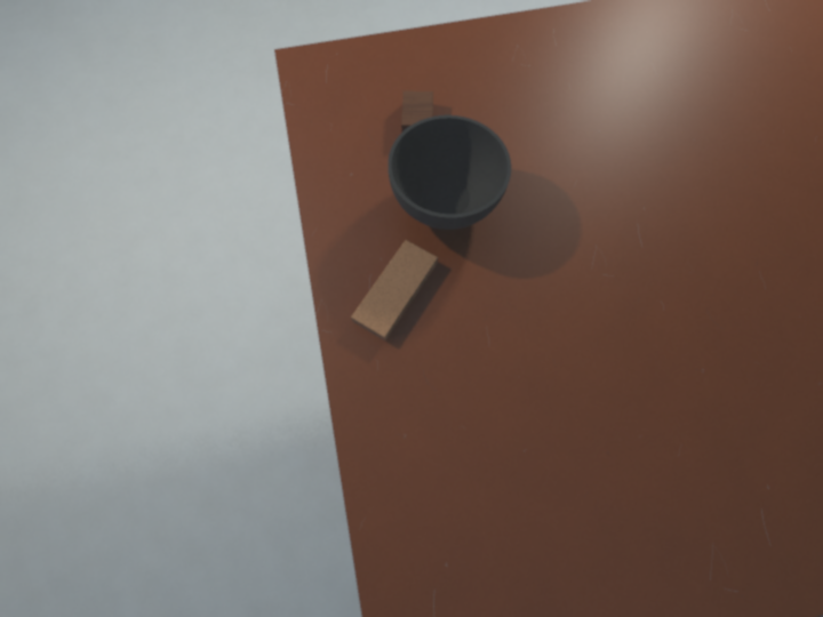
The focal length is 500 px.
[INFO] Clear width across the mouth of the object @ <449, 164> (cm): 14.2
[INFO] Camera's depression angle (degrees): 69
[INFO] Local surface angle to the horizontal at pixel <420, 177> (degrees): 39
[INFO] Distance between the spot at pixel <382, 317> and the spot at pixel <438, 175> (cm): 22.3
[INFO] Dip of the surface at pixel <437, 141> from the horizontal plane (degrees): 67
